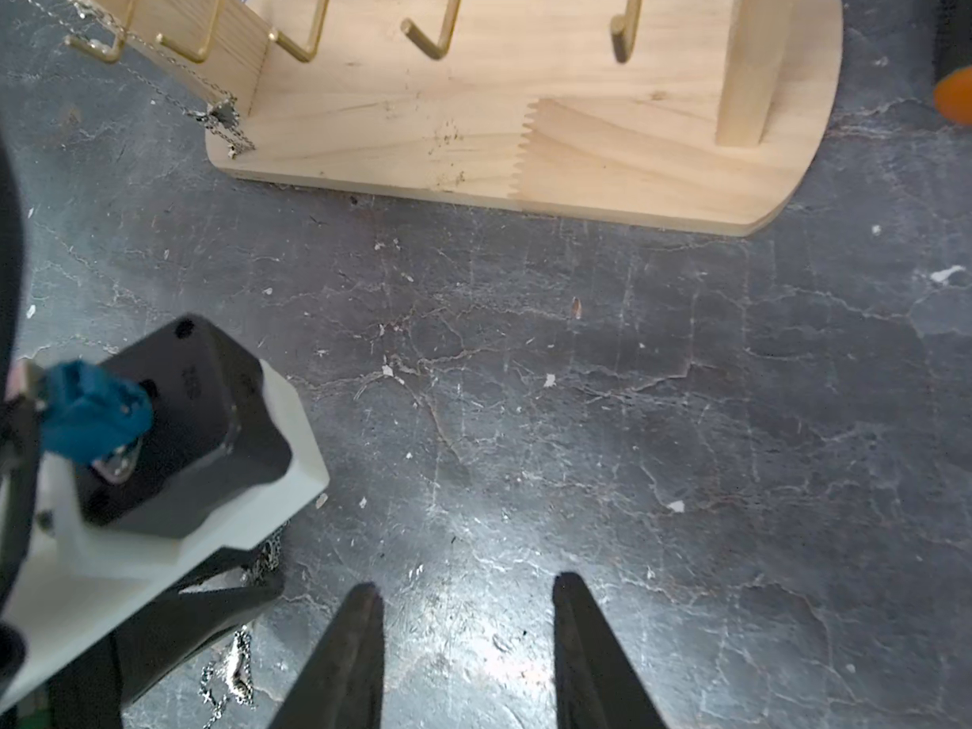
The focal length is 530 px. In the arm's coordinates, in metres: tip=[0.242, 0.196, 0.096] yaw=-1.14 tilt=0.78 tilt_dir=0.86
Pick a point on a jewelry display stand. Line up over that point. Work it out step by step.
Jewelry display stand: at (537, 137)
Spot straight below the gripper: (566, 554)
Error right in the image ≈ -0.003 m
Error up in the image ≈ 0.131 m
Image right, in the arm's axes = (cos(yaw), sin(yaw)) = (cos(-1.14), sin(-1.14)) = (0.418, -0.909)
Image up, in the arm's axes = (-sin(yaw), cos(yaw)) = (0.909, 0.418)
Move = error right × image right + error up × image up = -0.003 × (0.418, -0.909) + 0.131 × (0.909, 0.418) = (0.118, 0.057) m
New position = tip + move = (0.242, 0.196) + (0.118, 0.057) = (0.360, 0.253) m
Distance to move = √(0.118² + 0.057²) = 0.131 m
Lined up before the move (within 0.02 m)? 0.131 ≥ 0.02, so no
